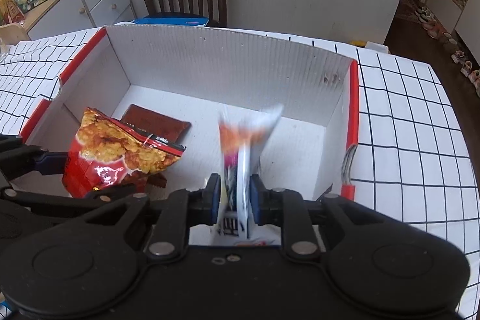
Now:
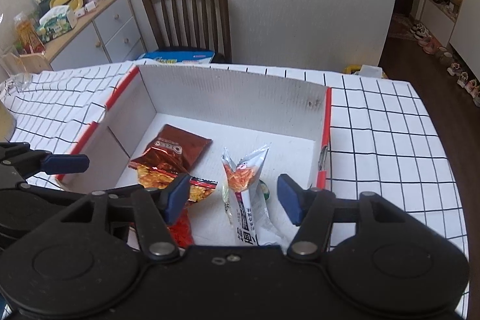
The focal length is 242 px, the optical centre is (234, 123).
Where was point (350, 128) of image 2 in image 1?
[368, 113]
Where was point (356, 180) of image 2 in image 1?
[374, 180]
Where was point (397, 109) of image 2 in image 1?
[419, 94]
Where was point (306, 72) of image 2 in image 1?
[314, 41]
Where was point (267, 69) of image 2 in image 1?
[267, 34]
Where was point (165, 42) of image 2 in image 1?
[156, 8]
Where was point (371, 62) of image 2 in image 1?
[375, 39]
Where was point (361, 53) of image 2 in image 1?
[365, 30]
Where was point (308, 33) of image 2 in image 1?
[312, 3]
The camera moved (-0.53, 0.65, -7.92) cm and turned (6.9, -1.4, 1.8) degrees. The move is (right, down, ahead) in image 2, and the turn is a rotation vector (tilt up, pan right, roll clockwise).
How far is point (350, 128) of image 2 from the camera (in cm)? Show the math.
Same point in image 1: (368, 113)
Lens distortion: too large to triangulate
Estimated depth ≈ 35.2 cm
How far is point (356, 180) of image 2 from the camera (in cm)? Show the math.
Same point in image 1: (374, 180)
Lens distortion: too large to triangulate
Estimated depth ≈ 29.5 cm
